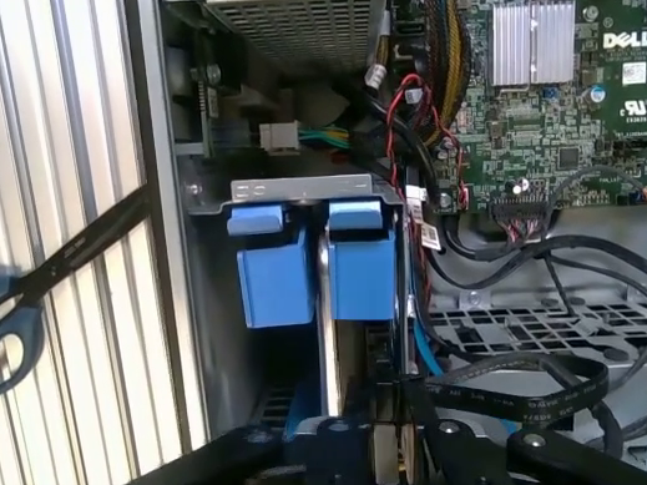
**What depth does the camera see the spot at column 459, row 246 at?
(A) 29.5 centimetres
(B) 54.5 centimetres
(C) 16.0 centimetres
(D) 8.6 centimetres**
A

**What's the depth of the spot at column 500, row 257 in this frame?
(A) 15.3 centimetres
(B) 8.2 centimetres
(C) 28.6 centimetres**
C

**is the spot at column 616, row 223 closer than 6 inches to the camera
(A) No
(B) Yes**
A

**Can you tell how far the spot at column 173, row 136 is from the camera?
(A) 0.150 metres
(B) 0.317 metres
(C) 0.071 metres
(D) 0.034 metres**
A

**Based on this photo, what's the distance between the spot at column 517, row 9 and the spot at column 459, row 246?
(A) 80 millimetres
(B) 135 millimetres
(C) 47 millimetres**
B

